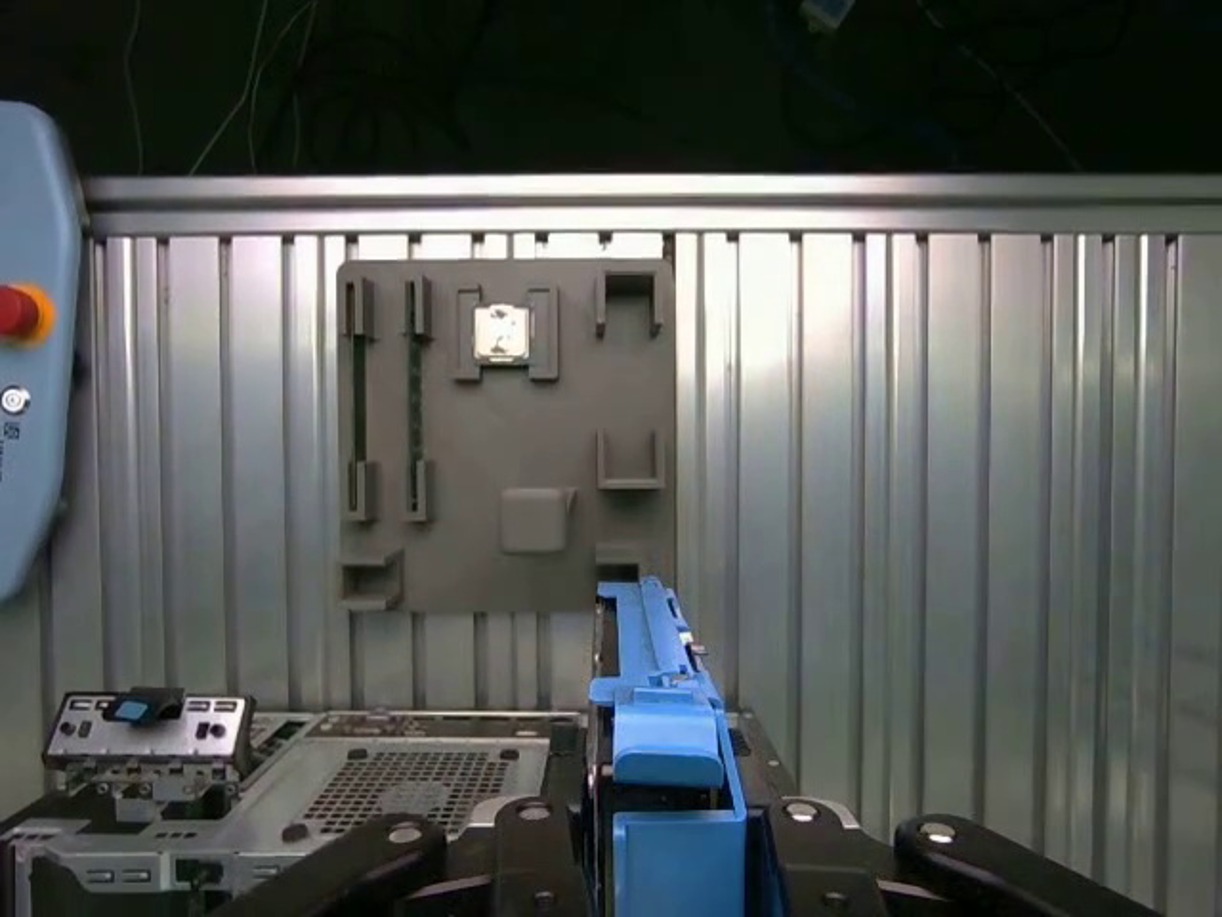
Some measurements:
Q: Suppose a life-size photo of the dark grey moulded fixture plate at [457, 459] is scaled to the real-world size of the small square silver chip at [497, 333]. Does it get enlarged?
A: no
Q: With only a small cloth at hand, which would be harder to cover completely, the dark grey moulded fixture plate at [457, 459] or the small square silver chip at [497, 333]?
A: the dark grey moulded fixture plate
